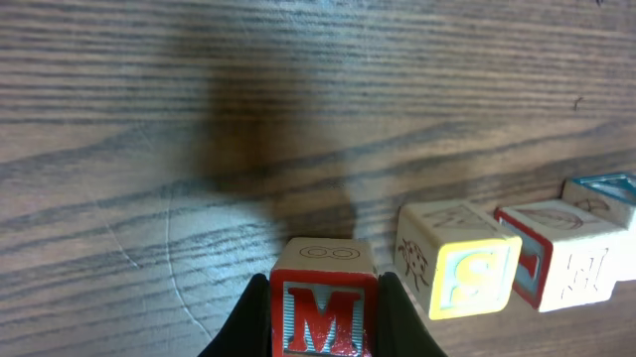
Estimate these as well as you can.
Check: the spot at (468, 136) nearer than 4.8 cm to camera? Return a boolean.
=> false
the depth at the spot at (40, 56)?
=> roughly 8.9 cm
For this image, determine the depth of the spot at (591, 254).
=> roughly 11.2 cm
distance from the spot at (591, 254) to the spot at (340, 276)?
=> roughly 9.3 cm
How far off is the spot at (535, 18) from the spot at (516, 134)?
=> roughly 4.1 cm
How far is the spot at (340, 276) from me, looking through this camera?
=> roughly 8.6 cm
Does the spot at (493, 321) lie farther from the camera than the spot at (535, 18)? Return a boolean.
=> true
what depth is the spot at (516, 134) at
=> roughly 12.4 cm
